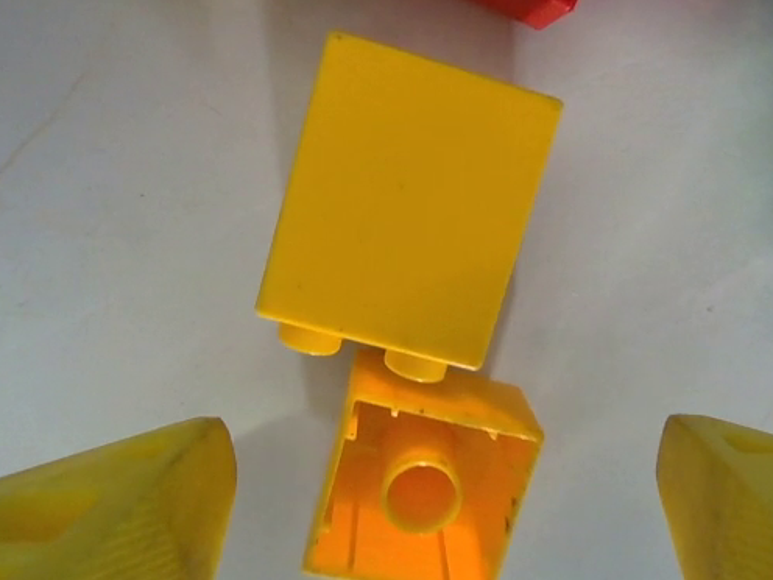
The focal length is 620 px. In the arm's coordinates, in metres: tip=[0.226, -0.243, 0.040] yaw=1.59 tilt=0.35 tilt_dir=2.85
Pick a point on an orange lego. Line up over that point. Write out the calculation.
Orange lego: pixel (424, 502)
Going straight down, the gripper lands at: (442, 436)
Error right in the picture ≈ -0.002 m
Error up in the picture ≈ -0.012 m
Picture right, in the arm's axes = (cos(yaw), sin(yaw)) = (cos(1.59), sin(1.59)) = (-0.019, 1.000)
Picture up, in the arm's axes = (-sin(yaw), cos(yaw)) = (-1.000, -0.019)
Move = error right × picture right + error up × picture up = -0.002 × (-0.019, 1.000) + (-0.012) × (-1.000, -0.019) = (0.012, -0.002) m
New position = tip + move = (0.226, -0.243) + (0.012, -0.002) = (0.238, -0.245) m
Length of the move = √(0.012² + (-0.002)²) = 0.012 m
Lined up to begin with (within 0.02 m)? 0.012 < 0.02, so yes
